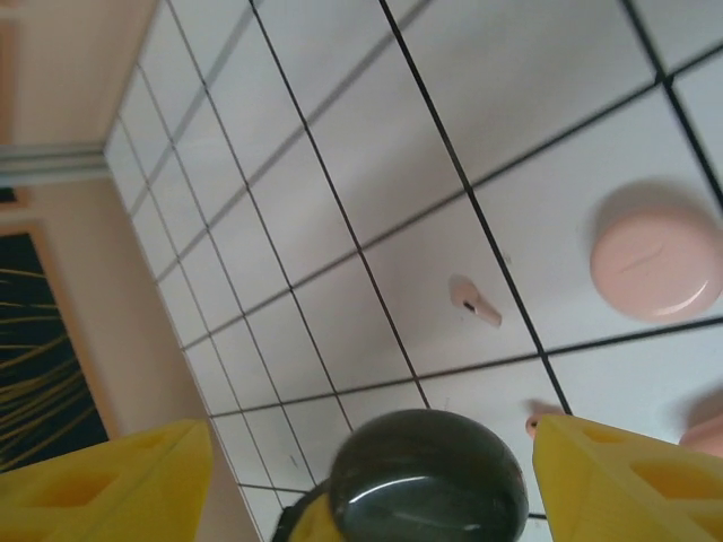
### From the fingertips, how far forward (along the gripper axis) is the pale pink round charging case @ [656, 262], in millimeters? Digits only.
94

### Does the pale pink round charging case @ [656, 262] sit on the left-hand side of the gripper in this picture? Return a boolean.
False

